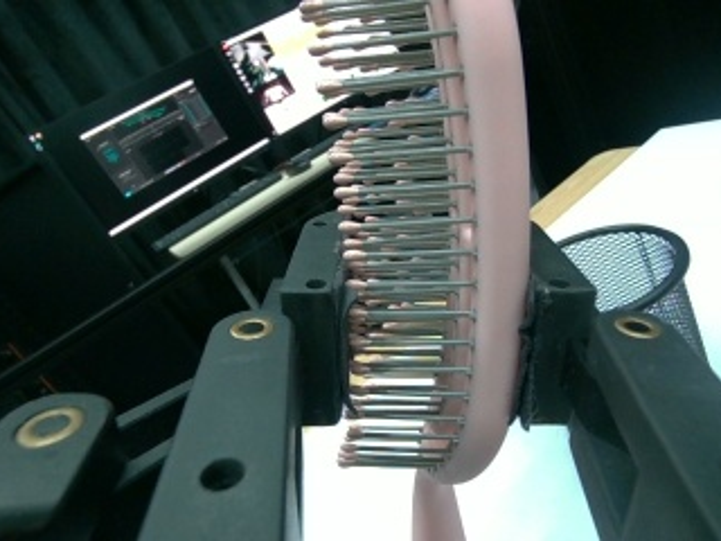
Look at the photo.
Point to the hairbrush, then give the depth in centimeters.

(472, 226), 8.4 centimetres

